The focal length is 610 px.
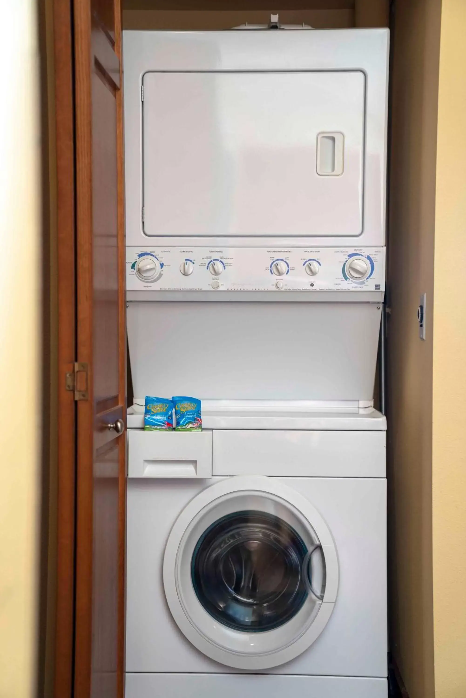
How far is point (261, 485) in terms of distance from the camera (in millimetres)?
1700

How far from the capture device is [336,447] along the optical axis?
171cm

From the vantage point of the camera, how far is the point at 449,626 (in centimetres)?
160

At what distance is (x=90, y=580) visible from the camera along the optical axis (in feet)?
4.34

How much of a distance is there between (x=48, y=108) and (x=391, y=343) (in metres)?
1.34

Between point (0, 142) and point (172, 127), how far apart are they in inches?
29.9

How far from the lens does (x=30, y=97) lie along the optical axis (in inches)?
49.5

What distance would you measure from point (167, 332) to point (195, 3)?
1411mm

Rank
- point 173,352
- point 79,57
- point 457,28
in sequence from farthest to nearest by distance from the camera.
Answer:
point 173,352 > point 457,28 > point 79,57

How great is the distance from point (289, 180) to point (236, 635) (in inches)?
51.2

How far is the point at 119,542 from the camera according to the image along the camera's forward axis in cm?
165

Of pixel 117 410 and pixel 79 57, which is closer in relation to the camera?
pixel 79 57

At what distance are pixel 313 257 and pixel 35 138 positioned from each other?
84 centimetres

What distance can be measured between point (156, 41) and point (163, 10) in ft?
2.57

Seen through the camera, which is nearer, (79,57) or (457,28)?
(79,57)

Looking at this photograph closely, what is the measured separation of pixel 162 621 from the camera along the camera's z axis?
172 cm

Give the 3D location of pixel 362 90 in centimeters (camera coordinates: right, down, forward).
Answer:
(37, -75, 177)

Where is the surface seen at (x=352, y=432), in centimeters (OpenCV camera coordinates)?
(33, 23, 172)

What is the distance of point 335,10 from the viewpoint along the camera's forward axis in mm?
2436

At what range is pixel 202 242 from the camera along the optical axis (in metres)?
1.81

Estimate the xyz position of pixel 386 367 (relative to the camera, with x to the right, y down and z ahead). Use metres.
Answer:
(0.55, 0.07, 2.21)

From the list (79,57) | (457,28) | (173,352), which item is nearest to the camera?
(79,57)

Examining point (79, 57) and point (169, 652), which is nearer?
point (79, 57)
